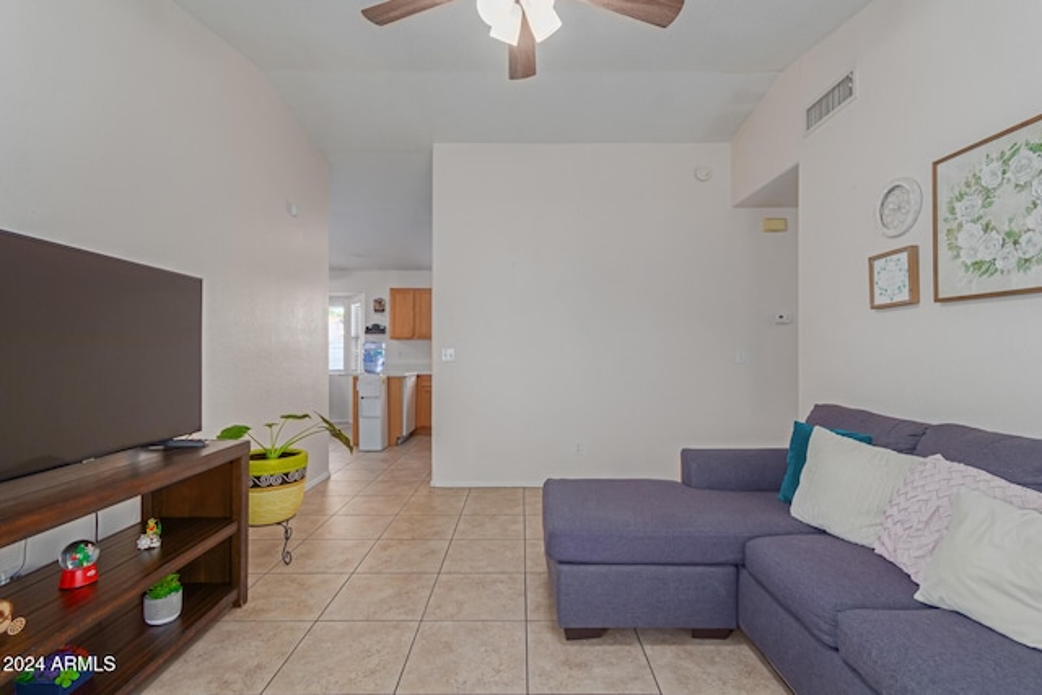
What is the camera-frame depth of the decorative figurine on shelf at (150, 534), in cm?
169.8
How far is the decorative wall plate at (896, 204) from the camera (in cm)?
214.6
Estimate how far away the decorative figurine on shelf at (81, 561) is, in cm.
142.4
